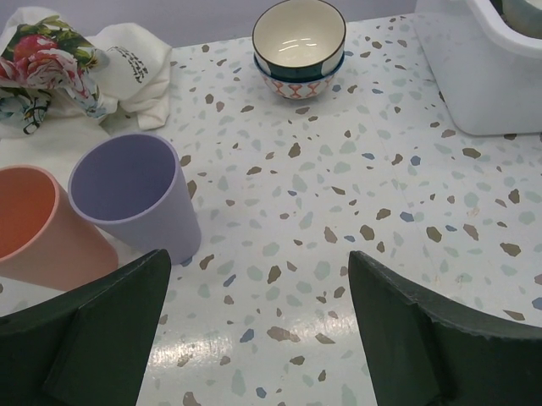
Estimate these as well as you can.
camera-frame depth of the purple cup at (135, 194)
Roughly 32.3 centimetres.
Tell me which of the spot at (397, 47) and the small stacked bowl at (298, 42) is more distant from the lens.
Probably the spot at (397, 47).
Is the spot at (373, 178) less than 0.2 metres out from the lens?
No.
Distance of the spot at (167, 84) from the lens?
Roughly 46.1 centimetres.
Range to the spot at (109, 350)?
Around 9.4 centimetres.
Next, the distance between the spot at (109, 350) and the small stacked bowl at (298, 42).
Straight line: 43.5 centimetres.
